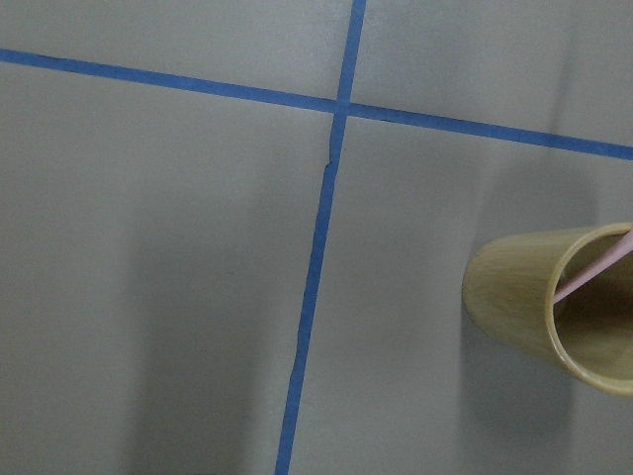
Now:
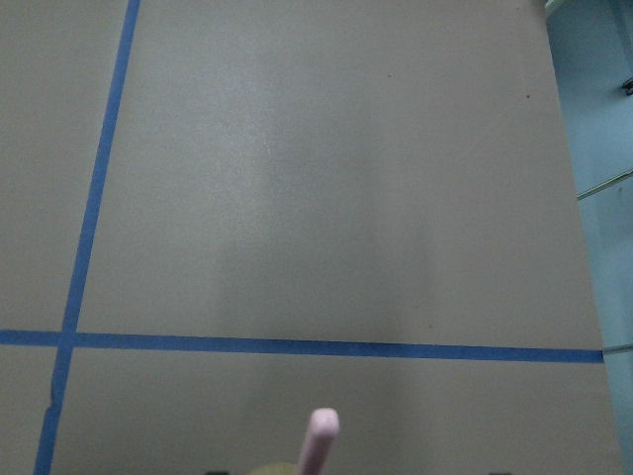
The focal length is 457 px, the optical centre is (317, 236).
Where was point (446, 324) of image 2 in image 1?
out of view
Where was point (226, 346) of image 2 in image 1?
[481, 131]
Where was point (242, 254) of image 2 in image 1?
[502, 45]
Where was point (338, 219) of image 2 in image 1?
[601, 18]
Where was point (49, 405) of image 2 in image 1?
[329, 162]
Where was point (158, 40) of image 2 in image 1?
out of view
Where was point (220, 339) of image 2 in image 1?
[475, 124]
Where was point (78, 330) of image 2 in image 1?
[351, 100]
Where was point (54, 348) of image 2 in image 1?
[332, 114]
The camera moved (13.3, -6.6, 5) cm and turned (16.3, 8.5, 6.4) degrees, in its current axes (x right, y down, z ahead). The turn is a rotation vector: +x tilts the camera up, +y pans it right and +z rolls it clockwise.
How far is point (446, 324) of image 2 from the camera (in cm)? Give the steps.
Match in image 1: out of view, so can't triangulate
Depth ≈ 35.2 cm
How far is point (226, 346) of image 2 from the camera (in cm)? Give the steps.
Match in image 1: (481, 131)
Lens distortion: small
Without the rotation = (481, 131) rotated by (-16.3, -8.5, -6.4) degrees = (399, 252)
Parallax in x = 399 − 226 = 173 px
Pixels from centre = 399 − 317 = 82 px
Depth = (focal length × move right − pixels from centre × move ahead) ÷ parallax = (457 × 13.3 − 82 × 5) ÷ 173 = (6078.1 − 410) ÷ 173 = 5668.1 ÷ 173 = 32.8 cm
